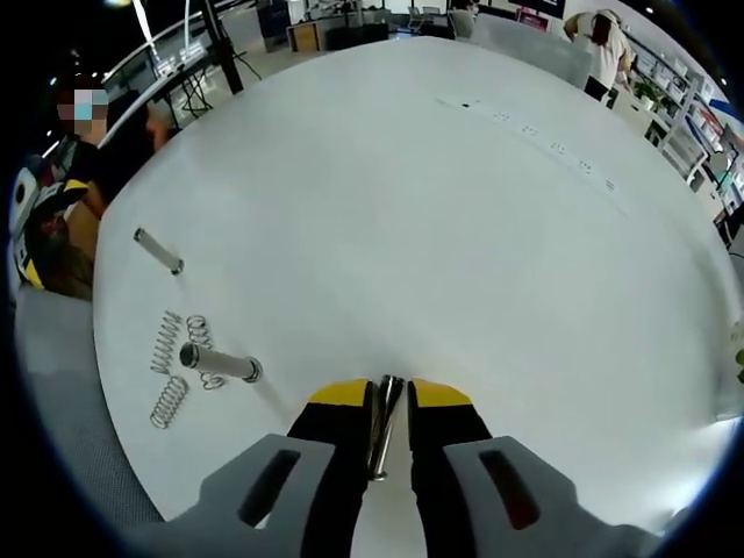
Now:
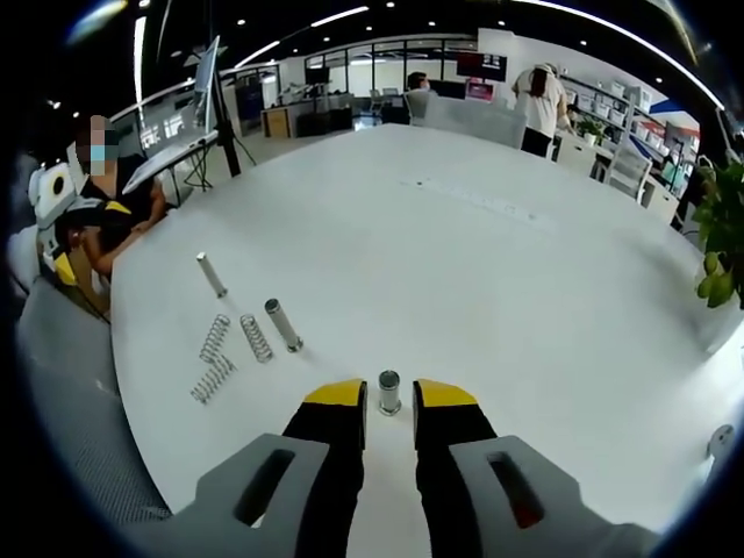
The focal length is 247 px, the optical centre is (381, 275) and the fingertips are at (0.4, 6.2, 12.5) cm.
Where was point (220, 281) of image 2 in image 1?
[172, 255]
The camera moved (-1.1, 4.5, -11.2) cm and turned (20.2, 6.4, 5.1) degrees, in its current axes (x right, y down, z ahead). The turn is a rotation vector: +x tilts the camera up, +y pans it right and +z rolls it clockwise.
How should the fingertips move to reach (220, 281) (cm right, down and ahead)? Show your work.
Same point in image 1: (172, 255)
Lens distortion: too large to triangulate
Estimated depth ≈ 24.3 cm
Right of the camera ≈ -18.7 cm
Down from the camera ≈ 0.7 cm
Offset = (right, down, depth) − fingertips = (-18.7, 0.7, 24.3) − (0.4, 6.2, 12.5) = (-19.1, -5.5, 11.8) cm
Between the fingers? no
